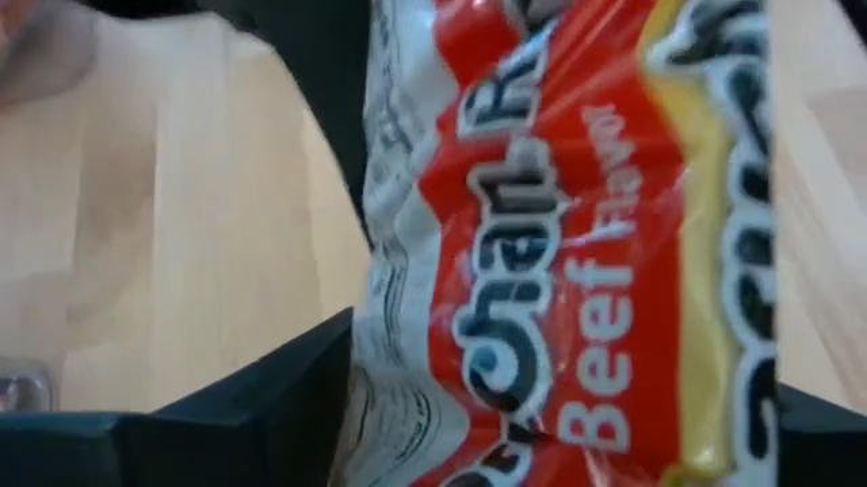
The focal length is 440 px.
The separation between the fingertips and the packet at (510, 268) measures 55 mm.
